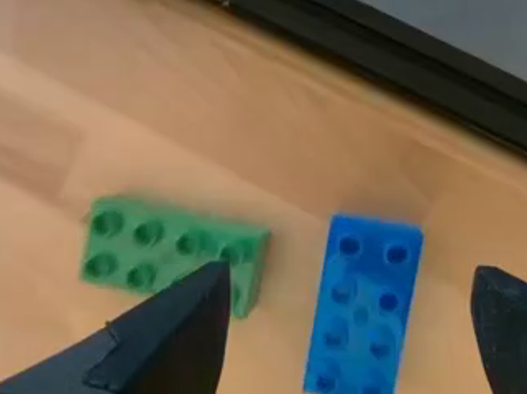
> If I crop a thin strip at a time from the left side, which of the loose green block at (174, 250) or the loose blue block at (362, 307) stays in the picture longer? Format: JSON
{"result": "the loose blue block"}
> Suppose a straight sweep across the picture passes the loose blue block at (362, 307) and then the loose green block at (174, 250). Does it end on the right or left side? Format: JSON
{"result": "left"}
